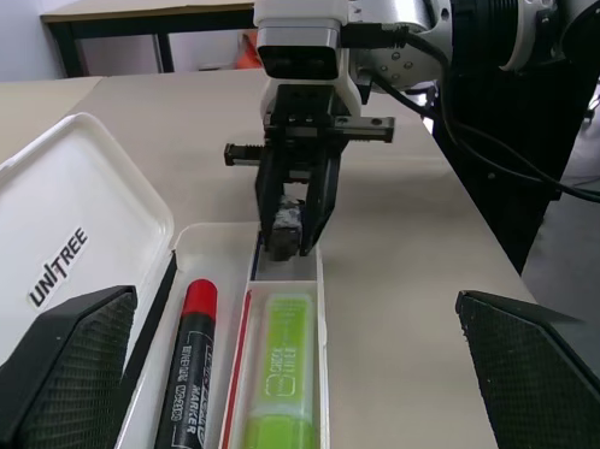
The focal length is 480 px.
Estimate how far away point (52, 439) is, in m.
0.065
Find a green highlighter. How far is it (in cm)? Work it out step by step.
Position in the image: (278, 448)
Edge pixels: (251, 406), (311, 410)
Apparent span = √((311 - 251)² + (410 - 406)²) = 60 px
Actual span ≈ 2.3 cm
Distance from the camera = focal length · actual span / apparent span = 480 · 2.3 / 60 = 18.4 cm
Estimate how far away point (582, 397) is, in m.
0.064
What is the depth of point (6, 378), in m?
0.065
